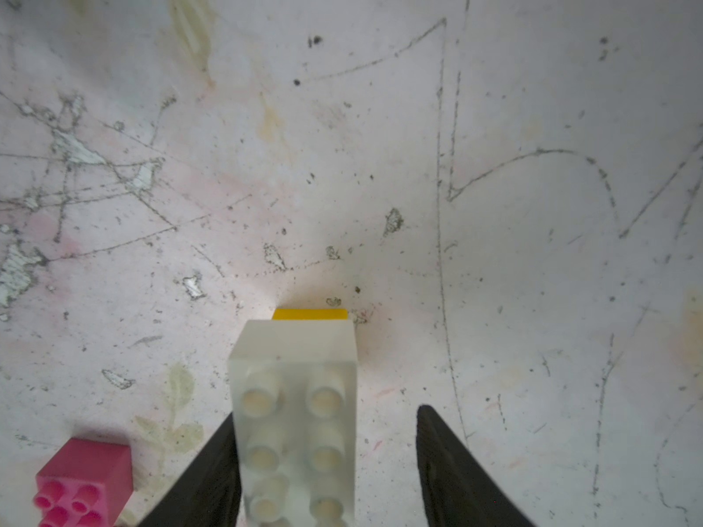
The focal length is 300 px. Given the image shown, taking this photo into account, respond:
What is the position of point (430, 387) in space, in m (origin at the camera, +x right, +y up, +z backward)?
(0.037, -0.055, -0.145)

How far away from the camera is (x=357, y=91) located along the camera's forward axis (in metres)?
0.105

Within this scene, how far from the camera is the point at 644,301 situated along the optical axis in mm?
138

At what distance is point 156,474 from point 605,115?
0.255m

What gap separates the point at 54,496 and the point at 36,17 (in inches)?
7.25

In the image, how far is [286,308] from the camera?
0.129 meters

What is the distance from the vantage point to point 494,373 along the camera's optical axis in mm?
145

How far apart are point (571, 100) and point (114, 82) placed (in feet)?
0.539

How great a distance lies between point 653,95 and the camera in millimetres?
113

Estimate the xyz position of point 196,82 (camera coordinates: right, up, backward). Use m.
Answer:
(-0.056, 0.061, -0.101)

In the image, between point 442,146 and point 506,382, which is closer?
point 442,146

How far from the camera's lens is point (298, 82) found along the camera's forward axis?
103 mm

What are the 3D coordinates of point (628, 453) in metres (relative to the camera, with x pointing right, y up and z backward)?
(0.139, -0.090, -0.163)

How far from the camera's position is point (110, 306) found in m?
0.123

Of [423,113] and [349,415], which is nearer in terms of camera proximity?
[349,415]

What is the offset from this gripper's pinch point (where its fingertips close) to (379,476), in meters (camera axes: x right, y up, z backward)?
(0.021, -0.056, -0.064)

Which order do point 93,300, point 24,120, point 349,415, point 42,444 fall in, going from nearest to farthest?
point 349,415 < point 24,120 < point 93,300 < point 42,444

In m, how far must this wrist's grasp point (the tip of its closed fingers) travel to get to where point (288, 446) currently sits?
0.024

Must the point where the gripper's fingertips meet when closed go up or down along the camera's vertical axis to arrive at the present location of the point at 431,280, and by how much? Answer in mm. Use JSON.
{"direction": "up", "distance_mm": 42}

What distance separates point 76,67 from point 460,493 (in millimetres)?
169

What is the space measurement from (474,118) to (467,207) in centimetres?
3.0

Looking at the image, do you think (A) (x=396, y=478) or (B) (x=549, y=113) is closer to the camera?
(B) (x=549, y=113)

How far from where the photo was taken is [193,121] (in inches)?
4.11

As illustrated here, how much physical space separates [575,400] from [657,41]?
13.8 cm

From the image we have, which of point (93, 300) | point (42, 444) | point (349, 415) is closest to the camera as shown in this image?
point (349, 415)

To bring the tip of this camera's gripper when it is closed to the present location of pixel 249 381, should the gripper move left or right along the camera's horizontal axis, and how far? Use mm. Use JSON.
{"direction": "left", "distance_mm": 17}

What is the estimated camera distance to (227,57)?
0.099 metres
